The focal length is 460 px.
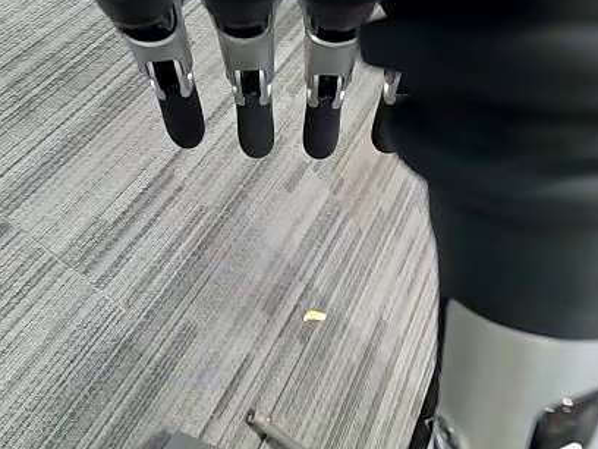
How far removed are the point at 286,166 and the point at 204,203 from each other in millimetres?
189

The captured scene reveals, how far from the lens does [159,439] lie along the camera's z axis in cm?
62.4

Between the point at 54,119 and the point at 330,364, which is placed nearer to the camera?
the point at 54,119

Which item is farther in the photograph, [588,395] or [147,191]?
[147,191]

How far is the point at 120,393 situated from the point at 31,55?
454 millimetres

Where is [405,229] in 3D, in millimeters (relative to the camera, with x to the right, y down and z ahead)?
(247, 14, 1052)

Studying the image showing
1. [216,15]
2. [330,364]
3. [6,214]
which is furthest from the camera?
[330,364]

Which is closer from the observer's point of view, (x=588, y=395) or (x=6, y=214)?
(x=588, y=395)

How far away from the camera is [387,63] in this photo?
6.2cm

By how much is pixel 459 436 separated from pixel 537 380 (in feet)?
0.071

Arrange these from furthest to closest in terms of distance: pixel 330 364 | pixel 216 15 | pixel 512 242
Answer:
pixel 330 364, pixel 216 15, pixel 512 242

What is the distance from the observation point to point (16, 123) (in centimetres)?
58.7

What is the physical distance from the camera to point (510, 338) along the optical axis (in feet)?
0.205

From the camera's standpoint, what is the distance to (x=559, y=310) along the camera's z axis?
2.26 inches

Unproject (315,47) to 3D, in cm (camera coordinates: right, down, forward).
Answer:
(0.5, -5.4, 14.5)

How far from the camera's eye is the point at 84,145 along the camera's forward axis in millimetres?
632

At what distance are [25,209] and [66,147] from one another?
0.320 feet

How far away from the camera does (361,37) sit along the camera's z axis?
0.216ft

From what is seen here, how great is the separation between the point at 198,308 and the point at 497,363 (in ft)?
2.178

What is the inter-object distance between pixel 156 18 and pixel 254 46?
0.038 m

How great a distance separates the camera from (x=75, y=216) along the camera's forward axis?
60.9 cm

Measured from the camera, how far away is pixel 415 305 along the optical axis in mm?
1036

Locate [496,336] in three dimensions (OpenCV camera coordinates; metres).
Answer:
(0.028, 0.016, 0.064)
